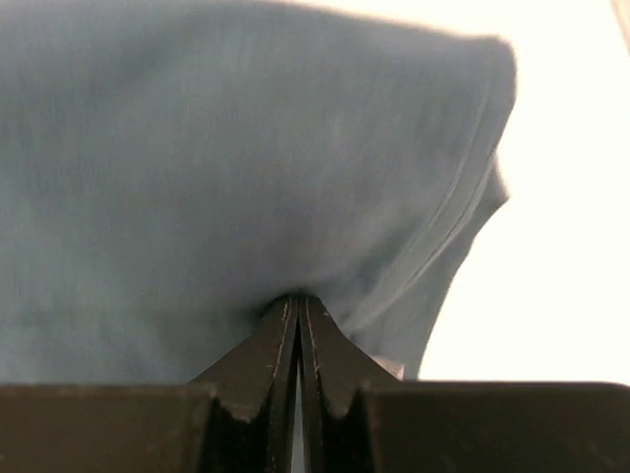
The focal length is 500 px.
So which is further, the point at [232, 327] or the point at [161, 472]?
The point at [232, 327], I'd say.
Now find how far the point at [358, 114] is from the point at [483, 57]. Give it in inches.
About 2.1 inches.
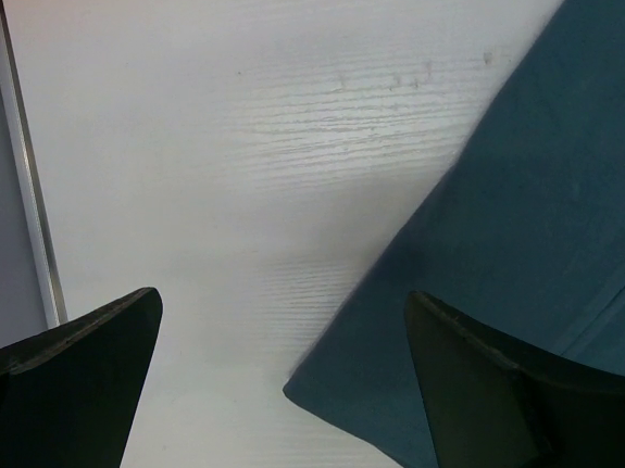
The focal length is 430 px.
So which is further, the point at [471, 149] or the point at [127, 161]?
The point at [127, 161], I'd say.
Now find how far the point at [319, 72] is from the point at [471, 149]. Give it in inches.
About 3.6 inches.
